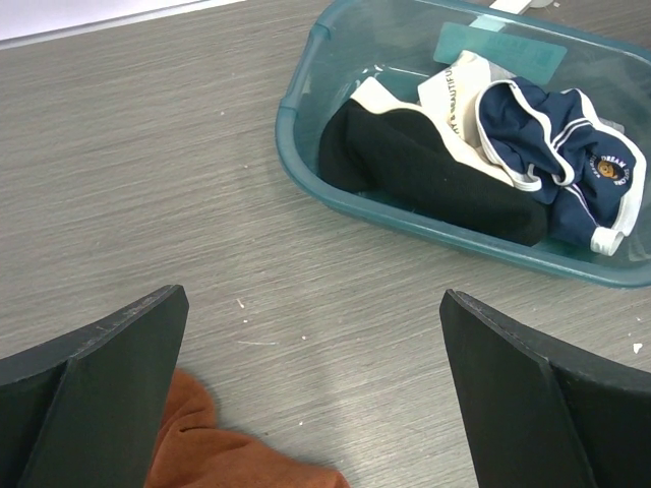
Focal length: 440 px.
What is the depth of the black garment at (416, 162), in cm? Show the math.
Actual size ≈ 20.1 cm
Opposite edges: (322, 133), (530, 197)
Size in the image = √((530 − 322)² + (197 − 133)²) = 218 px
Depth = focal length × actual size ÷ size in the image = 440 × 20.1 ÷ 218 = 40.6 cm
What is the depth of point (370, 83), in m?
0.482
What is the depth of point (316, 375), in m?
0.391
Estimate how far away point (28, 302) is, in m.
0.408
